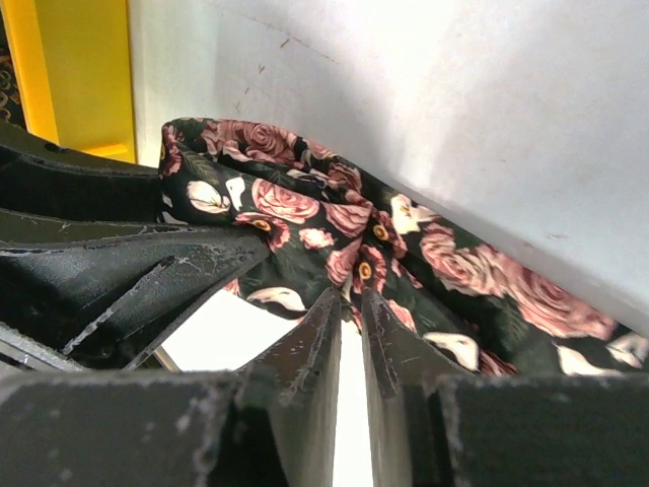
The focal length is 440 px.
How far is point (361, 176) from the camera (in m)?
0.170
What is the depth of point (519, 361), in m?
0.144
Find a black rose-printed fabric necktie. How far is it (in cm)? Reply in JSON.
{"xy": [355, 238], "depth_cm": 16.6}
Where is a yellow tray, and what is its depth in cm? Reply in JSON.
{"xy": [68, 43], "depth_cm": 22.9}
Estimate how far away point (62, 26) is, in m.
0.222
